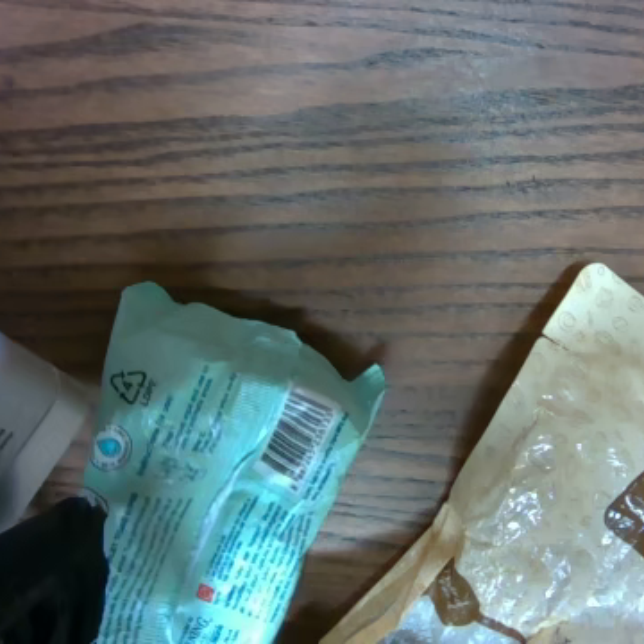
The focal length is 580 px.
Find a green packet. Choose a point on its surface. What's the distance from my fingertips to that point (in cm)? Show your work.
Where the fingertips would meet: pixel (406, 532), depth ≈ 9.5 cm
Green packet: pixel (237, 421), depth ≈ 16.2 cm
Forward = object depth - fingertip depth = 16.2 - 9.5 = 6.7 cm
Right of the fingertips ≈ -4.8 cm
Down from the fingertips ≈ -0.6 cm
Distance = sqrt(forward^2 + right^2 + down^2) = sqrt(6.7^2 + (-4.8)^2 + (-0.6)^2) = 8.3 cm
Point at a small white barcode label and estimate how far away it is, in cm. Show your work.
Pixel: (308, 419)
Opposite edges: (278, 475), (317, 396)
Apparent span = sqrt((317 - 278)^2 + (475 - 396)^2) = 88 px
Physical span ≈ 2.6 cm
Depth = focal length * physical span / apparent span = 580 * 2.6 / 88 = 17.1 cm
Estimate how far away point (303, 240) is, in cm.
17.3
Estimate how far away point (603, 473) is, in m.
0.161
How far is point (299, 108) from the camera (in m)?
0.164
